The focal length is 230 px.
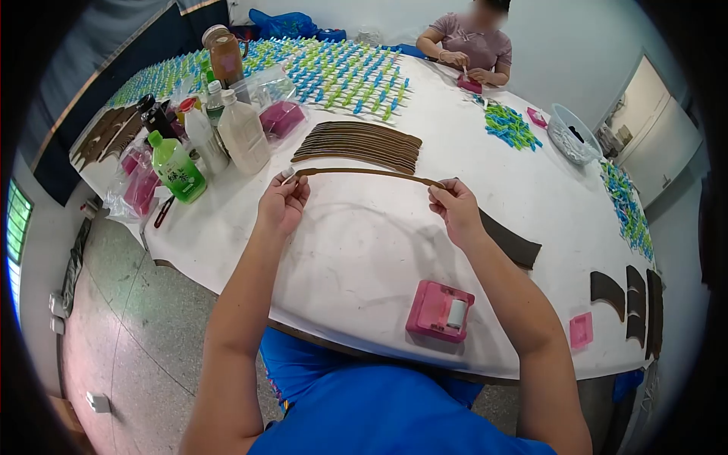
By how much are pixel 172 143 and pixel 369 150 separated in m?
0.470

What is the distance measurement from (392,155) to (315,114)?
27.3 cm

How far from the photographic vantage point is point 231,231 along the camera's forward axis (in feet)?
1.462

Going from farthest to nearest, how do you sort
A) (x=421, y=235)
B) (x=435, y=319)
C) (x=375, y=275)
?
(x=421, y=235) > (x=375, y=275) > (x=435, y=319)

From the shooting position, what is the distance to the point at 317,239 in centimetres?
45.9

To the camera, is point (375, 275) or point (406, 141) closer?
point (375, 275)

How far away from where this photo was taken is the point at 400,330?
1.284ft

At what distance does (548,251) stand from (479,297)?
0.273 m

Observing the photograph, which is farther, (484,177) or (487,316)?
(484,177)

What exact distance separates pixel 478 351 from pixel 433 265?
8.07 inches

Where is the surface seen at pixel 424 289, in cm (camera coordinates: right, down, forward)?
(11.1, 10.7, 39.9)

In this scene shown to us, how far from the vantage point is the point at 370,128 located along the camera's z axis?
1.967 ft

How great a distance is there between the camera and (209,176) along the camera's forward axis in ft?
1.667

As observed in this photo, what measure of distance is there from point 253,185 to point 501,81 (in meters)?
1.112

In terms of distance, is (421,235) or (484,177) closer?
(421,235)

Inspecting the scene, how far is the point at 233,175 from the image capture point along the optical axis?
1.673 ft

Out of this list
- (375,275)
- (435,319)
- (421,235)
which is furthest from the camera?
(421,235)

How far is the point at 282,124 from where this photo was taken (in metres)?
0.539

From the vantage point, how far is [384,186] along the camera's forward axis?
20.93 inches

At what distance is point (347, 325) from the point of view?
0.394m

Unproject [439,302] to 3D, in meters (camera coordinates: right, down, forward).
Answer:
(0.139, 0.130, 0.388)

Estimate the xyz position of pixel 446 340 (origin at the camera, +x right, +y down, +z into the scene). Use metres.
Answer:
(0.151, 0.200, 0.368)

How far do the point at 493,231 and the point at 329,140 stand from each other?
0.466m
